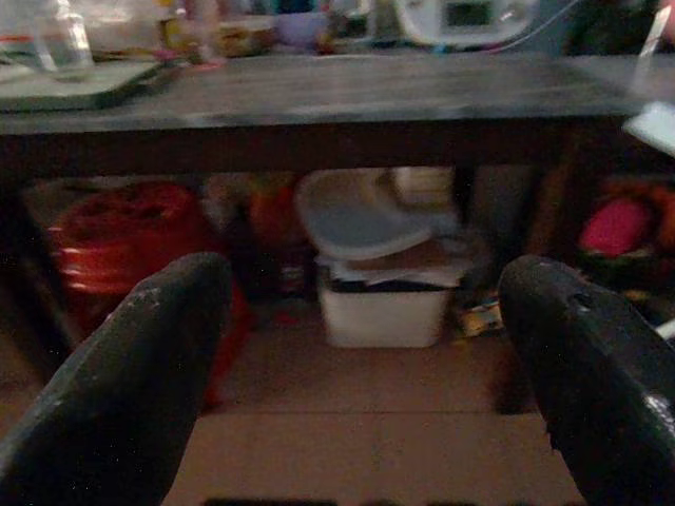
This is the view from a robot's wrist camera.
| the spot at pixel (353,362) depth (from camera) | 104 cm |
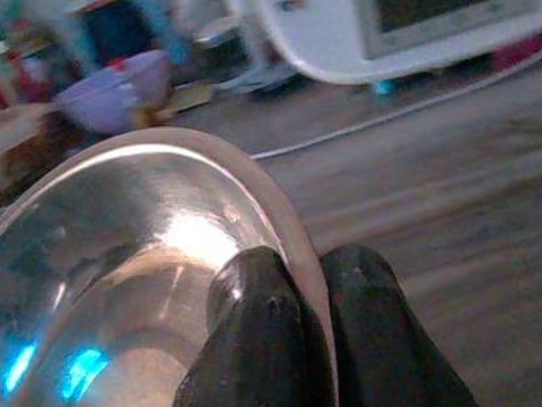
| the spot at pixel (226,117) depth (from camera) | 49 cm |
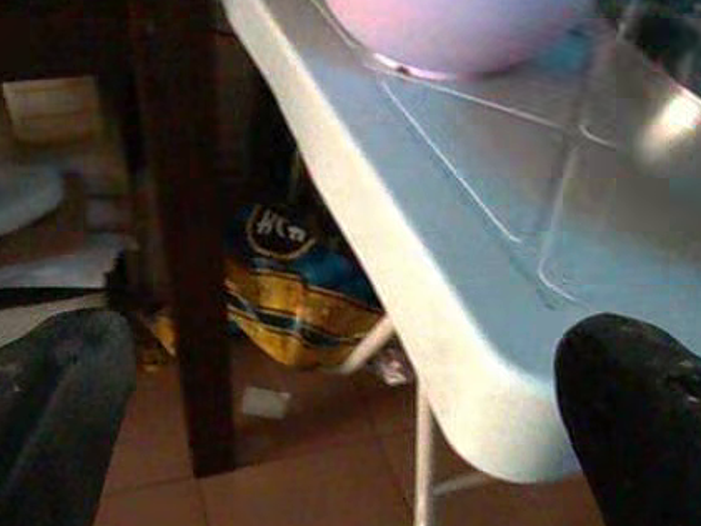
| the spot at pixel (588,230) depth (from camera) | 23 cm |
